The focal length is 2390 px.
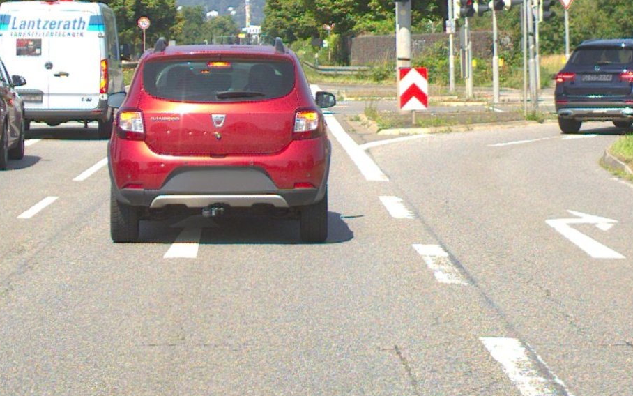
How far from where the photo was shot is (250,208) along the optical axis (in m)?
18.8

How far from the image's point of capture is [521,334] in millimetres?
12766

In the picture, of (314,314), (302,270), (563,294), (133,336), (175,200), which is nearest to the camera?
(133,336)

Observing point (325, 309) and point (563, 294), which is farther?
point (563, 294)

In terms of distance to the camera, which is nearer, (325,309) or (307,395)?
(307,395)

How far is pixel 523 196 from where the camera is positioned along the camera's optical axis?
24232mm

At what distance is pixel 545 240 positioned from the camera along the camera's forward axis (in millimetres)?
18912

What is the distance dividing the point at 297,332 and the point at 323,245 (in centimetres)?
555

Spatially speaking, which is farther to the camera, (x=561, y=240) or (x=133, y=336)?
(x=561, y=240)

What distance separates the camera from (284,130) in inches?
713

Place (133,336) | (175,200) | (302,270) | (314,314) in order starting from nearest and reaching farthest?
(133,336) → (314,314) → (302,270) → (175,200)

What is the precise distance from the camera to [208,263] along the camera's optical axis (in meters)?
16.9

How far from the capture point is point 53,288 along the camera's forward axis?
50.1ft

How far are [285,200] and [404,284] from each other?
8.47 ft

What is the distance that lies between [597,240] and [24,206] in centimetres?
637

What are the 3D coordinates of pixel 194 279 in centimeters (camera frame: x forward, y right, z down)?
(1572, -81, 53)

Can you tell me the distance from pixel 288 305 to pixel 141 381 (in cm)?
328

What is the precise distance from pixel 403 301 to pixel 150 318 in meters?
1.78

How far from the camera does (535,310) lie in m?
14.0

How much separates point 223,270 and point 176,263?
2.10 feet

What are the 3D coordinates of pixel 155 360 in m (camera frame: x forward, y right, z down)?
(11.68, -0.79, 0.79)

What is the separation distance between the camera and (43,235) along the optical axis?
19.3 m

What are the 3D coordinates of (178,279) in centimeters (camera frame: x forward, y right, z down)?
(1574, -91, 53)
